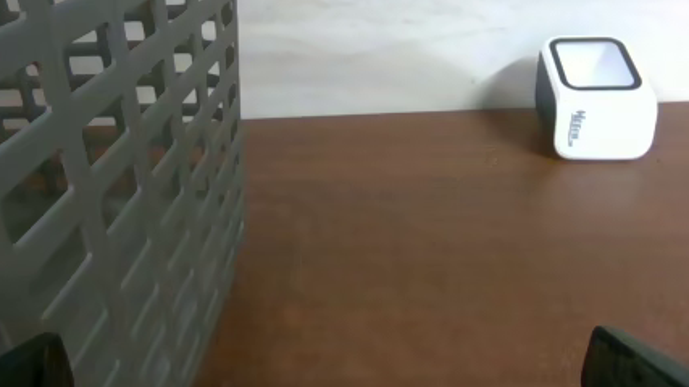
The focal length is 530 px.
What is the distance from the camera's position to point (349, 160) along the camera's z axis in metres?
0.528

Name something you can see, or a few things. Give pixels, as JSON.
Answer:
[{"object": "large grey plastic basket", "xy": [4, 137]}]

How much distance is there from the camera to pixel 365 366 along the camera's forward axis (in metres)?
0.313

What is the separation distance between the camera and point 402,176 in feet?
1.631

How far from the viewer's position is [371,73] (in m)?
0.609

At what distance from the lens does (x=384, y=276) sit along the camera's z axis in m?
0.381

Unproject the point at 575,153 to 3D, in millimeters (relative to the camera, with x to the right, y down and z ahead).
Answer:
(221, -38, 506)

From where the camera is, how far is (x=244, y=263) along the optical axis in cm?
39.8

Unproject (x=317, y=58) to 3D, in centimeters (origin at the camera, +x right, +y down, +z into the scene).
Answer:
(-3.2, -15.6, 59.9)

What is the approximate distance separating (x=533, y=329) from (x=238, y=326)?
0.188 m

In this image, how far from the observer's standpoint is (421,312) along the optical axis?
35.0cm

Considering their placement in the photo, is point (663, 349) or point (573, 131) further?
point (573, 131)

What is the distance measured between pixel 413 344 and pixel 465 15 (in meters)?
0.390

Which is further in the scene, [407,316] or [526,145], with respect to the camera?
[526,145]

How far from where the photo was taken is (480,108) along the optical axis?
0.620 meters

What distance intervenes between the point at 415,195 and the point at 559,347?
186mm

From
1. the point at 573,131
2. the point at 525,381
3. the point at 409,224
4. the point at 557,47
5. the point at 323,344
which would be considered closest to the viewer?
the point at 525,381

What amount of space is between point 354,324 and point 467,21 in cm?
38.4
